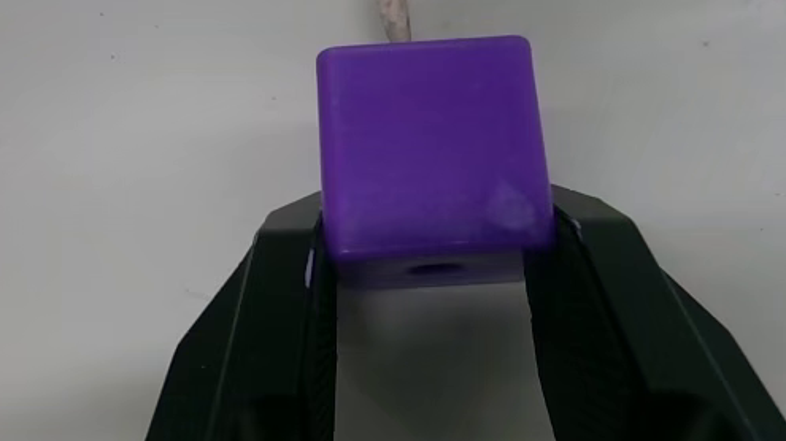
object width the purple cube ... 28 millimetres
